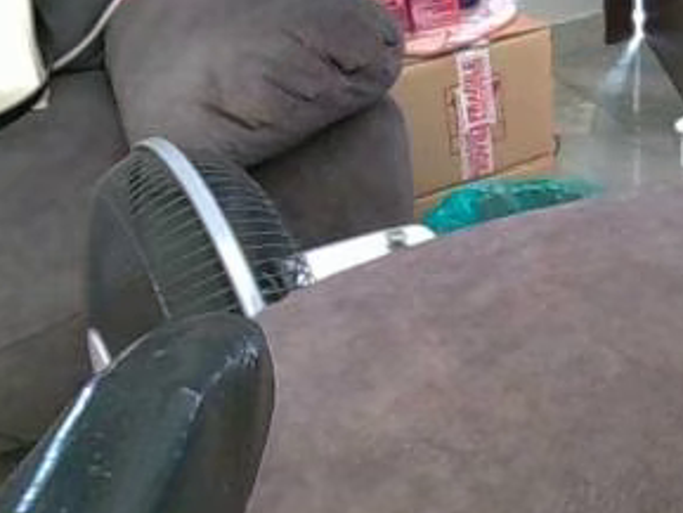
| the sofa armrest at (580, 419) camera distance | 39.2 cm |
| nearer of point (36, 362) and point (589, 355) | Point (589, 355) |
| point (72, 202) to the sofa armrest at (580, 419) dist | 66.5 cm |
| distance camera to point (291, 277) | 64.4 cm |
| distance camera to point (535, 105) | 120.8 cm |
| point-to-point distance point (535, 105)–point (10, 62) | 62.7 cm |
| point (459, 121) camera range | 117.4 cm |
